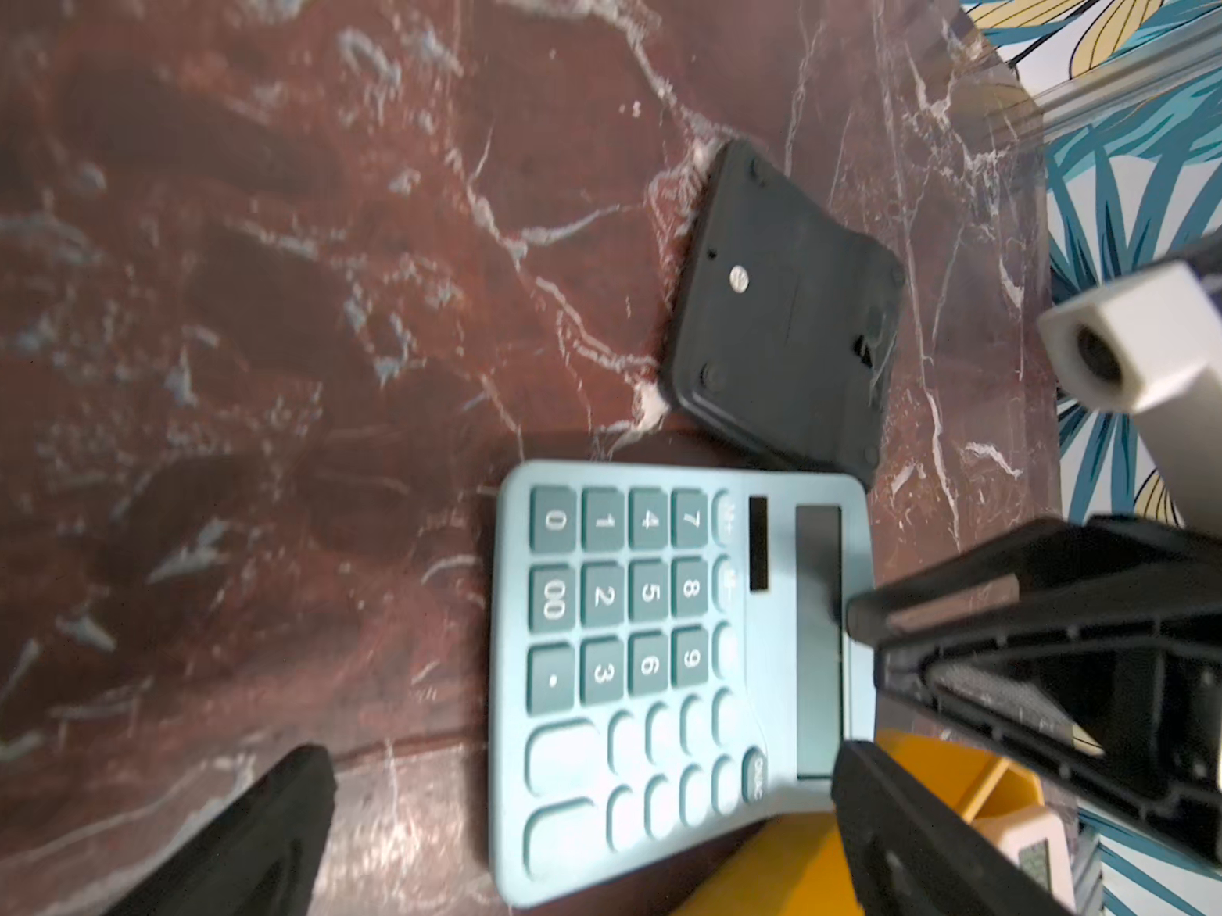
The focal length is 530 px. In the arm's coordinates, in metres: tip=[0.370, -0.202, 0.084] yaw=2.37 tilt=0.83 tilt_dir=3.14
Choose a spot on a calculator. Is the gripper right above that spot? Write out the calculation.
Calculator: pixel (685, 678)
Going straight down, the gripper lands at: (435, 673)
Gap right in the picture ≈ 0.077 m
Gap up in the picture ≈ -0.010 m
Picture right, in the arm's axes = (cos(yaw), sin(yaw)) = (cos(2.37), sin(2.37)) = (-0.717, 0.697)
Picture up, in the arm's axes = (-sin(yaw), cos(yaw)) = (-0.697, -0.717)
Move = gap right * picture right + gap up * picture up = 0.077 * (-0.717, 0.697) + (-0.010) * (-0.697, -0.717) = (-0.048, 0.061) m
New position = tip + move = (0.370, -0.202) + (-0.048, 0.061) = (0.322, -0.141) m
Distance to move = sqrt((-0.048)^2 + 0.061^2) = 0.078 m
Lined up (within 0.02 m)? 0.078 >= 0.02, so no
